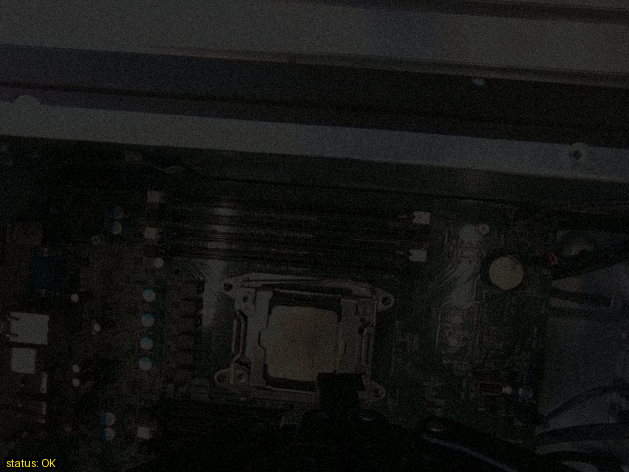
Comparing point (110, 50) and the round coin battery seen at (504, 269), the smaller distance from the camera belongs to point (110, 50).
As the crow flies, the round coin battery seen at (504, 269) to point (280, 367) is 14 cm.
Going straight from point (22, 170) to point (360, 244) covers 18 cm.
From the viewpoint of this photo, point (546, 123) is 8 cm away.
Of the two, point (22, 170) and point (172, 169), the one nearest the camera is point (22, 170).
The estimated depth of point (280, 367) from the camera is 23 cm.
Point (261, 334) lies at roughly 23 cm from the camera.
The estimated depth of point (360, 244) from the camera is 23 cm.
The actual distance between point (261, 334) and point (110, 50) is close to 18 cm.
